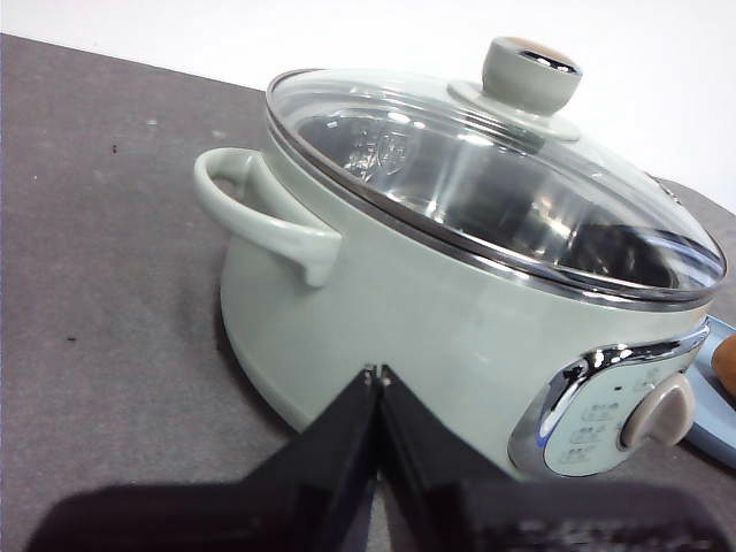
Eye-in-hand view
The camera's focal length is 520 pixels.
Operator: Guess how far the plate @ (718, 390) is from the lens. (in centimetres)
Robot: 43 centimetres
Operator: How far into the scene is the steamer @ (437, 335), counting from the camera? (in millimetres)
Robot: 194 millimetres
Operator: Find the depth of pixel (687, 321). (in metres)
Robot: 0.22 metres
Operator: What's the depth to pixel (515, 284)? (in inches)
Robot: 7 inches
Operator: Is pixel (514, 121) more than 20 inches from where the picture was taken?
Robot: nope
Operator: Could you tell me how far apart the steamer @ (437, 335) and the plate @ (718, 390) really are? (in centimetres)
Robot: 36 centimetres
